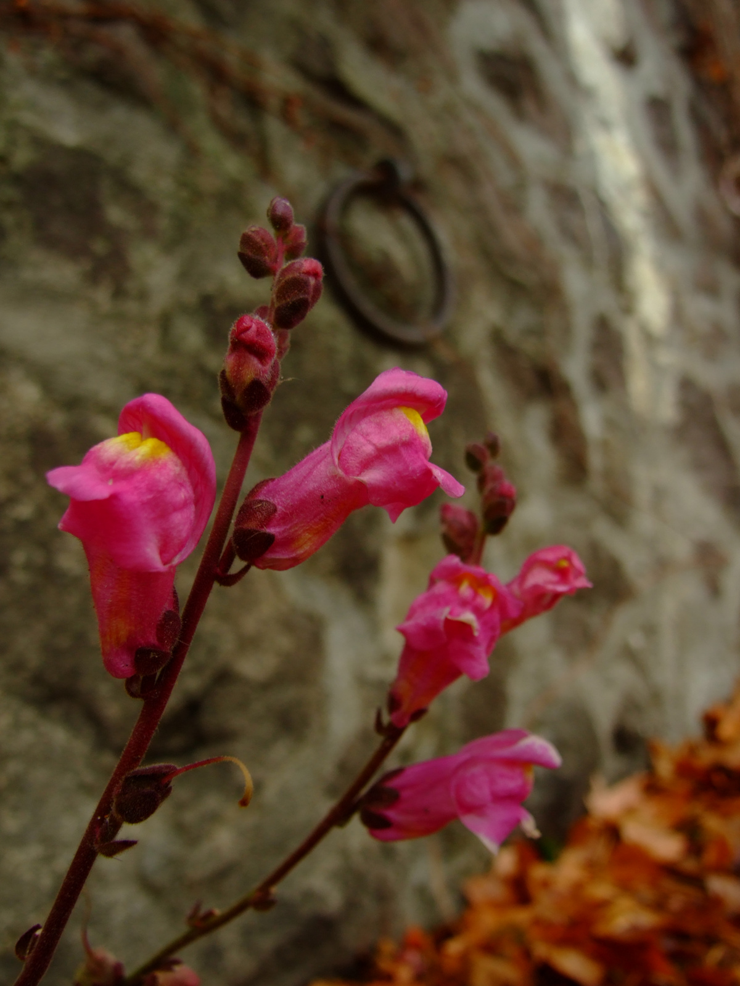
From the viewpoint of this photo, the flower bud at pixel (248, 370) is 13.2 centimetres away.
For the flower bud at pixel (248, 370), the width is 0.7 centimetres.
Judging by eye, the pink snapdragon flower at pixel (139, 524) is 12.4 centimetres from the camera.
The estimate for the length of the flower bud at pixel (248, 370) is 1.5 centimetres.
The overall length of the pink snapdragon flower at pixel (139, 524) works out to 3.6 centimetres.
The distance between the lens and the yellow throat of flower at pixel (138, 447) is 12.9 centimetres.
